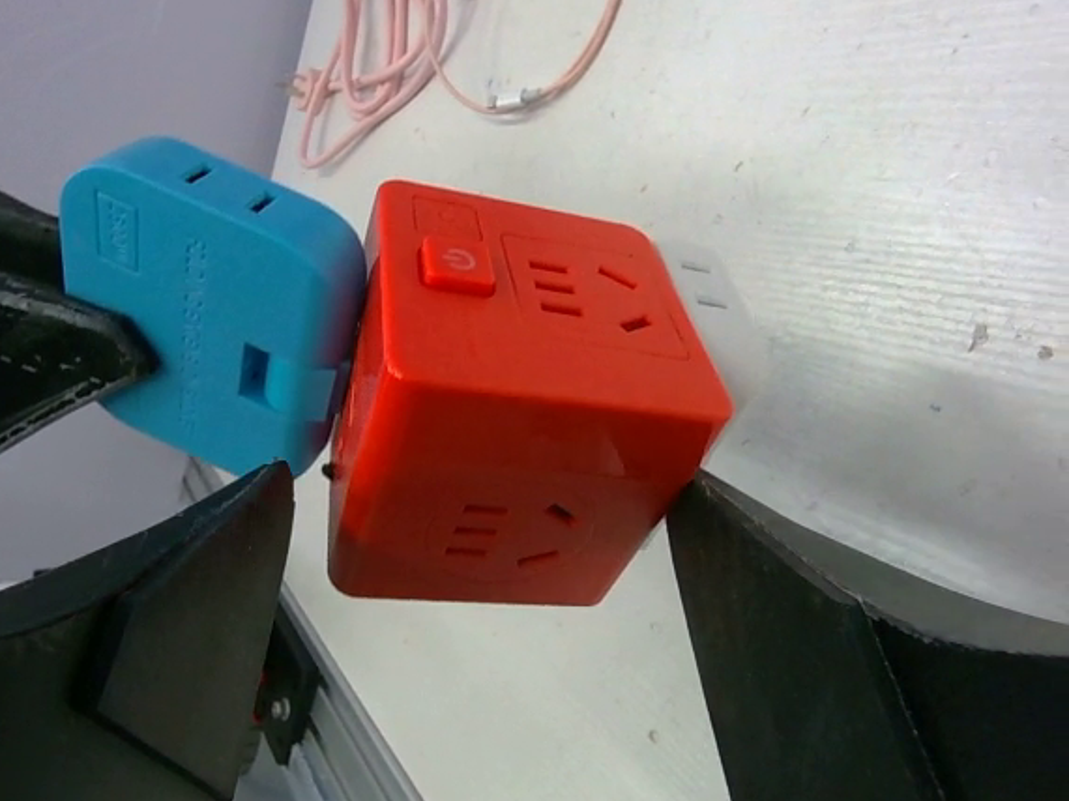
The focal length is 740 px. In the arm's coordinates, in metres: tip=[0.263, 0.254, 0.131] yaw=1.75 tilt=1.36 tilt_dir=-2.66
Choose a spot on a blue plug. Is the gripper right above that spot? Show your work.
Blue plug: pixel (238, 274)
Going straight down, the gripper lands at: (478, 482)
Gap right in the picture ≈ 0.002 m
Gap up in the picture ≈ 0.030 m
Picture right, in the arm's axes = (cos(yaw), sin(yaw)) = (cos(1.75), sin(1.75)) = (-0.178, 0.984)
Picture up, in the arm's axes = (-sin(yaw), cos(yaw)) = (-0.984, -0.178)
Move = gap right × picture right + gap up × picture up = 0.002 × (-0.178, 0.984) + 0.030 × (-0.984, -0.178) = (-0.030, -0.003) m
Target = tip + move = (0.263, 0.254) + (-0.030, -0.003) = (0.233, 0.251) m
Length of the move = √((-0.030)² + (-0.003)²) = 0.030 m
Lined up (within 0.02 m)? 0.030 ≥ 0.02, so no
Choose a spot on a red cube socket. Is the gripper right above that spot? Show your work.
Red cube socket: pixel (538, 399)
Going straight down, the gripper lands at: (478, 482)
Gap right in the picture ≈ 0.039 m
Gap up in the picture ≈ 0.004 m
Picture right, in the arm's axes = (cos(yaw), sin(yaw)) = (cos(1.75), sin(1.75)) = (-0.178, 0.984)
Picture up, in the arm's axes = (-sin(yaw), cos(yaw)) = (-0.984, -0.178)
Move = gap right × picture right + gap up × picture up = 0.039 × (-0.178, 0.984) + 0.004 × (-0.984, -0.178) = (-0.011, 0.038) m
Target = tip + move = (0.263, 0.254) + (-0.011, 0.038) = (0.252, 0.292) m
Length of the move = √((-0.011)² + 0.038²) = 0.040 m
Lined up (within 0.02 m)? 0.040 ≥ 0.02, so no
